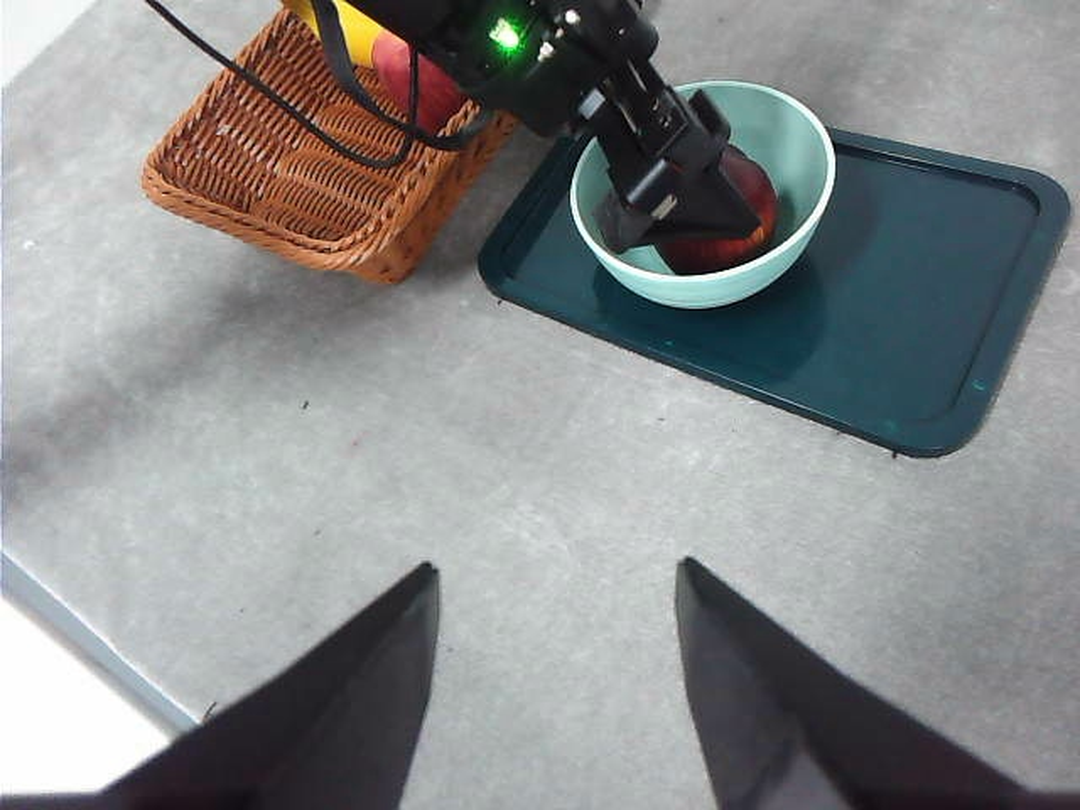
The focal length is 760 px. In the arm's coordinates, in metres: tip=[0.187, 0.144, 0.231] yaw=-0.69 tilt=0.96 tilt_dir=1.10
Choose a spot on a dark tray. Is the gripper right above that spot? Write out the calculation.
Dark tray: pixel (883, 338)
Going straight down, the gripper lands at: (712, 759)
Offset right in the picture ≈ 0.098 m
Offset up in the picture ≈ 0.175 m
Picture right, in the arm's axes = (cos(yaw), sin(yaw)) = (cos(-0.69), sin(-0.69)) = (0.771, -0.637)
Picture up, in the arm's axes = (-sin(yaw), cos(yaw)) = (0.637, 0.771)
Move = offset right × picture right + offset up × picture up = 0.098 × (0.771, -0.637) + 0.175 × (0.637, 0.771) = (0.187, 0.072) m
Goal = tip + move = (0.187, 0.144) + (0.187, 0.072) = (0.374, 0.216) m
Length of the move = √(0.187² + 0.072²) = 0.200 m
Lined up (within 0.02 m)? 0.200 ≥ 0.02, so no
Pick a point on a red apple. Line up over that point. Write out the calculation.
Red apple: pixel (692, 257)
Going straight down, the gripper lands at: (712, 759)
Offset right in the picture ≈ 0.018 m (measured in the arm's xy plane; from this camera angle, the point appears left of the landing spot)
Offset up in the picture ≈ 0.213 m
Picture right, in the arm's axes = (cos(yaw), sin(yaw)) = (cos(-0.69), sin(-0.69)) = (0.771, -0.637)
Picture up, in the arm's axes = (-sin(yaw), cos(yaw)) = (0.637, 0.771)
Move = offset right × picture right + offset up × picture up = 0.018 × (0.771, -0.637) + 0.213 × (0.637, 0.771) = (0.150, 0.153) m
Goal = tip + move = (0.187, 0.144) + (0.150, 0.153) = (0.337, 0.297) m
Length of the move = √(0.150² + 0.153²) = 0.214 m
Lined up before moving (within 0.02 m)? 0.214 ≥ 0.02, so no
